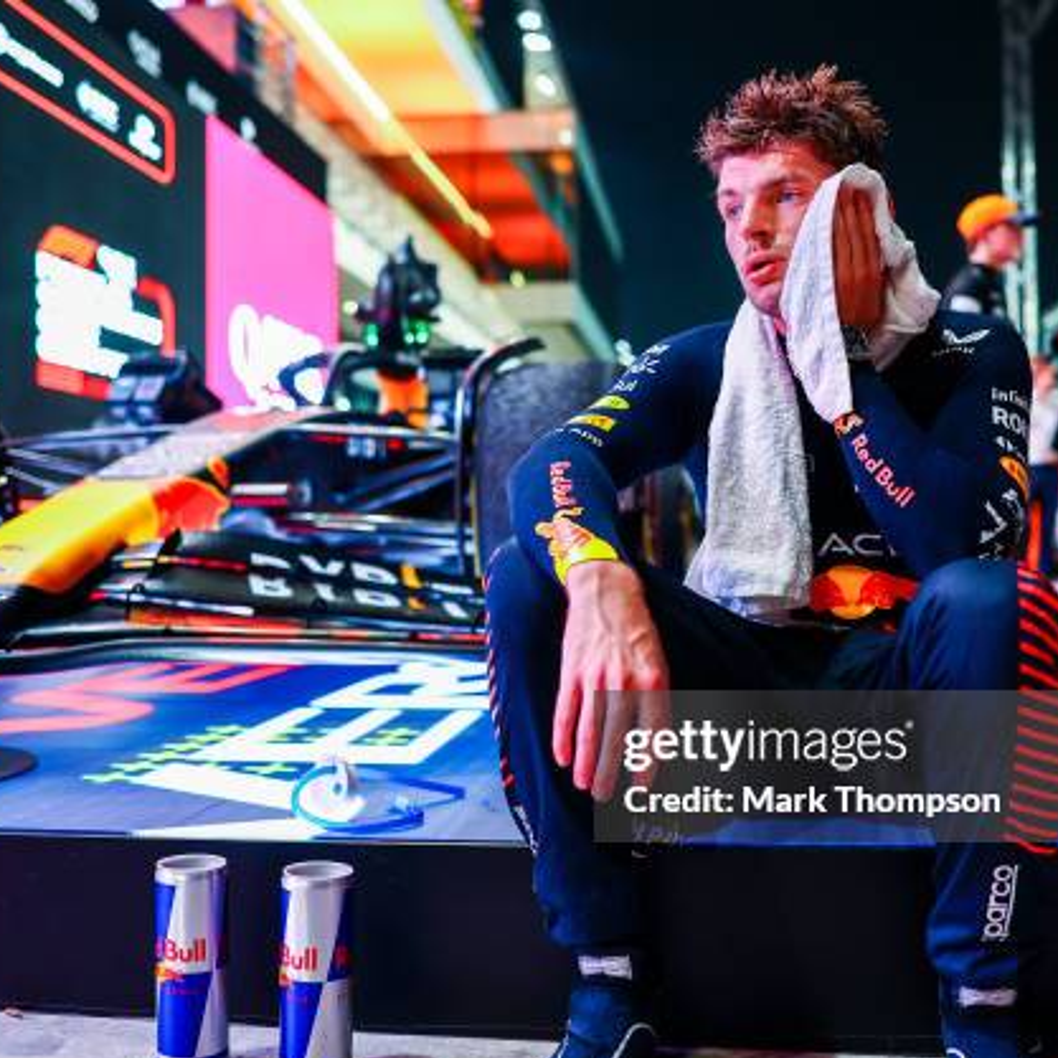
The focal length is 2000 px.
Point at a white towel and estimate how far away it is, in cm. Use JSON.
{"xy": [767, 409], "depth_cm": 170.2}
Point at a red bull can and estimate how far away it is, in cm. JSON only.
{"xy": [315, 975], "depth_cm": 159.0}
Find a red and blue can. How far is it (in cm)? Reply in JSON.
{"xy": [191, 965], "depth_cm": 160.2}
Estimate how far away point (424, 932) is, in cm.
173.4
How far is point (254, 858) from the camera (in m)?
1.74
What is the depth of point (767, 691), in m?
1.65
